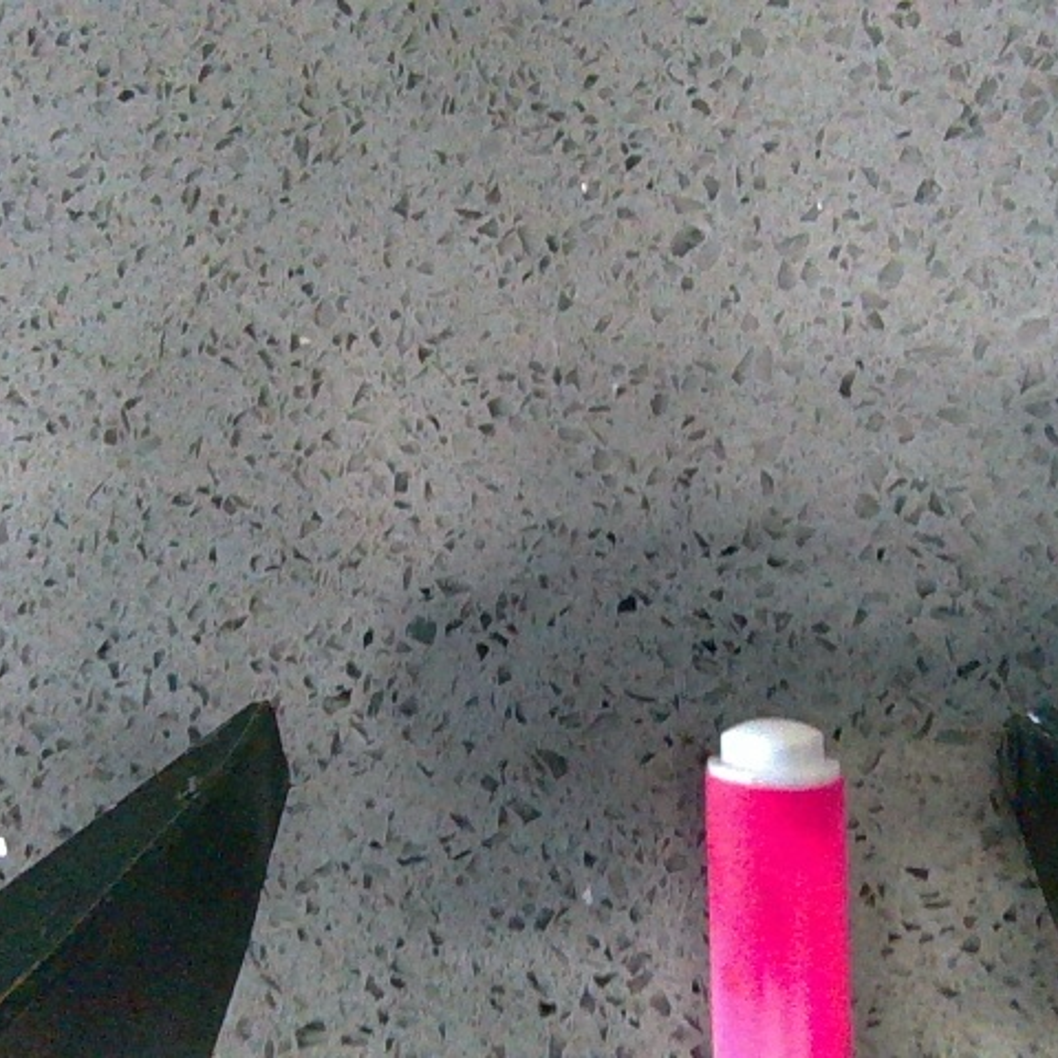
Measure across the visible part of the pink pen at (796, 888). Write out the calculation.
True span ≈ 1.4 cm
Edges: (708, 890), (847, 887)
Apparent span = √((847 - 708)² + (890 - 887)²) = 139 px
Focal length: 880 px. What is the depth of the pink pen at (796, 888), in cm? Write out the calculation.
Distance = focal length × true span / apparent span = 880 × 1.4 / 139 = 8.9 cm
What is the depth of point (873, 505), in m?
0.102
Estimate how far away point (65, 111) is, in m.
0.122
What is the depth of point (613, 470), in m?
0.107
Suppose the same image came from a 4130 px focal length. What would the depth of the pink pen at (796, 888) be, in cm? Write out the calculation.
Distance = focal length × true span / apparent span = 4130 × 1.4 / 139 = 41.6 cm
